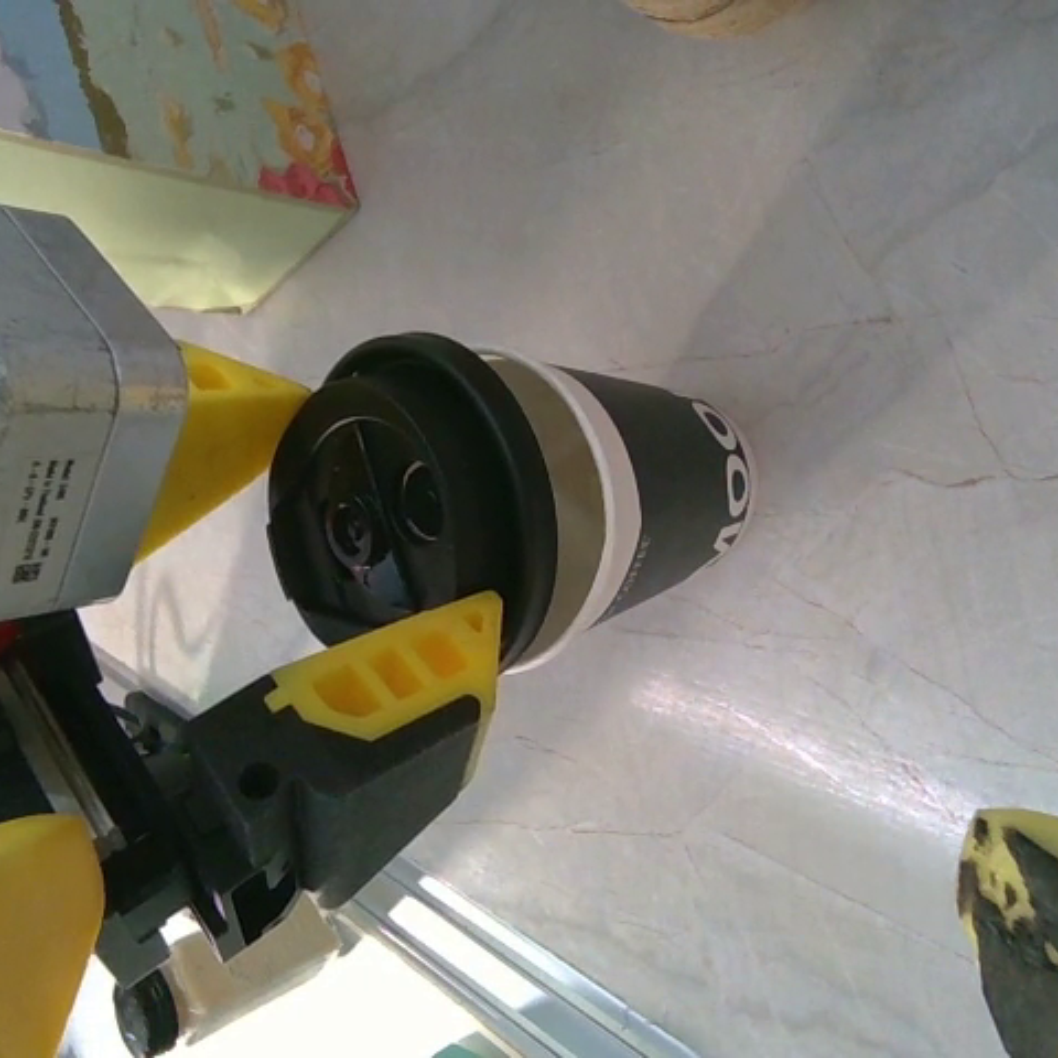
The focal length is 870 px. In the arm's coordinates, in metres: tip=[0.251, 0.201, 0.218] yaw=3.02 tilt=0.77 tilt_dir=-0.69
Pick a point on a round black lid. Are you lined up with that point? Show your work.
Round black lid: pixel (413, 505)
Where the gripper would land if it went straight down: (971, 602)
Error right in the picture ≈ -0.090 m
Error up in the picture ≈ 0.033 m
Picture right, in the arm's axes = (cos(yaw), sin(yaw)) = (cos(3.02), sin(3.02)) = (-0.993, 0.121)
Picture up, in the arm's axes = (-sin(yaw), cos(yaw)) = (-0.121, -0.993)
Move = error right * picture right + error up * picture up = -0.090 * (-0.993, 0.121) + 0.033 * (-0.121, -0.993) = (0.085, -0.044) m
New position = tip + move = (0.251, 0.201) + (0.085, -0.044) = (0.336, 0.157) m
Distance to move = sqrt(0.085^2 + (-0.044)^2) = 0.096 m
Lined up (within 0.02 m)? 0.096 >= 0.02, so no
